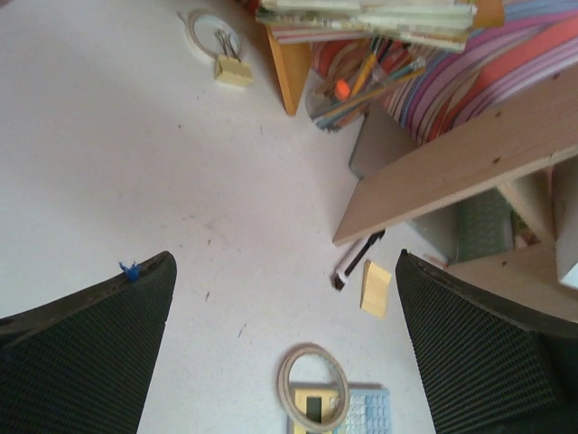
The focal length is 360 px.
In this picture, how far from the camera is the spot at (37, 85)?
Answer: about 36.0cm
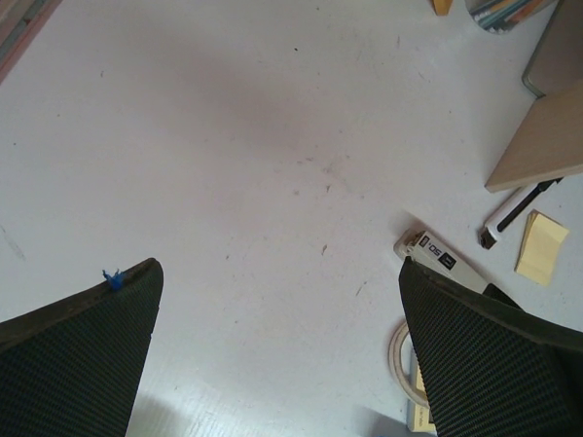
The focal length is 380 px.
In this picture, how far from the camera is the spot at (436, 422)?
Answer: about 11.7cm
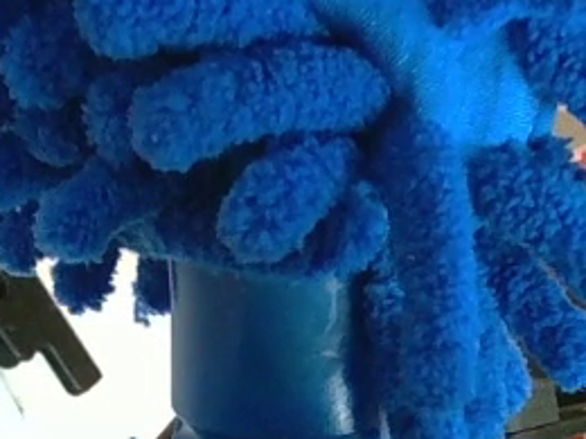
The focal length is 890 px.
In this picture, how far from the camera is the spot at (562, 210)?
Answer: about 8.4cm
